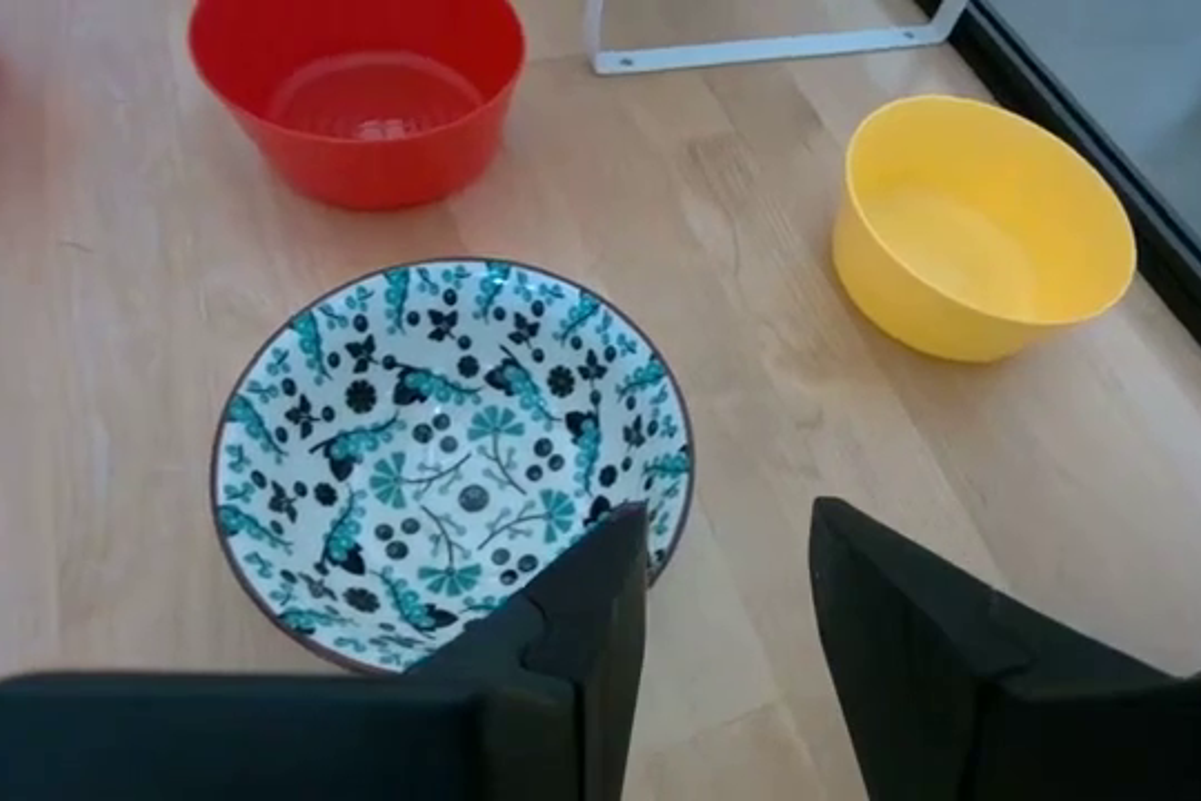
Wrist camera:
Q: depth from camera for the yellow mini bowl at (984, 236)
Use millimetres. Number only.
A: 331
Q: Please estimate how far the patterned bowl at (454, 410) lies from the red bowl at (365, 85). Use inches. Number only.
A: 7.0
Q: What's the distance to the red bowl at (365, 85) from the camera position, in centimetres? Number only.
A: 31.8
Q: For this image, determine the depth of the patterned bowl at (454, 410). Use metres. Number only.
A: 0.235
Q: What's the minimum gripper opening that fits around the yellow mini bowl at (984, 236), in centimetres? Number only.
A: 11.6
